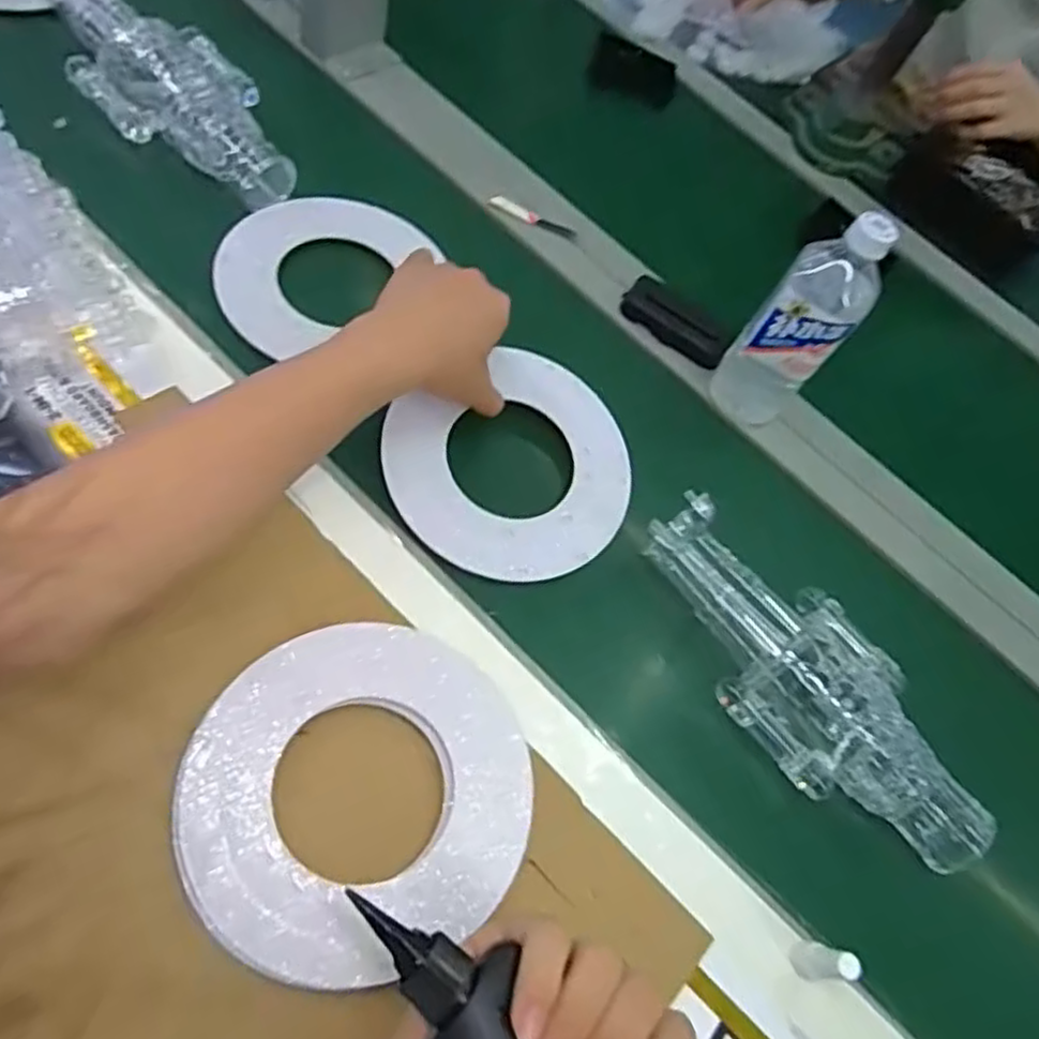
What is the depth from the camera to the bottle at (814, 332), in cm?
60.1
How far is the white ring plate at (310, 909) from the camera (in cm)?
44.4
